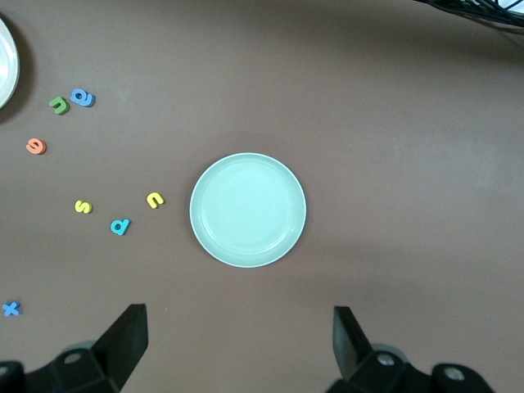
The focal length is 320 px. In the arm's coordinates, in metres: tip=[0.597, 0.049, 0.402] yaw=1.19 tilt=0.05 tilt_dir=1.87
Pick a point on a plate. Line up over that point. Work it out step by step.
Plate: at (248, 200)
Going straight down, the gripper lands at: (247, 212)
Gap right in the image ~ 0.001 m
Gap up in the image ~ 0.021 m
Image right, in the arm's axes = (cos(yaw), sin(yaw)) = (cos(1.19), sin(1.19)) = (0.372, 0.928)
Image up, in the arm's axes = (-sin(yaw), cos(yaw)) = (-0.928, 0.372)
Move = gap right * image right + gap up * image up = 0.001 * (0.372, 0.928) + 0.021 * (-0.928, 0.372) = (-0.019, 0.009) m
New position = tip + move = (0.597, 0.049) + (-0.019, 0.009) = (0.578, 0.058) m
Distance to move = sqrt((-0.019)**2 + 0.009**2) = 0.021 m
Lined up before the move (within 0.02 m)? 0.021 >= 0.02, so no
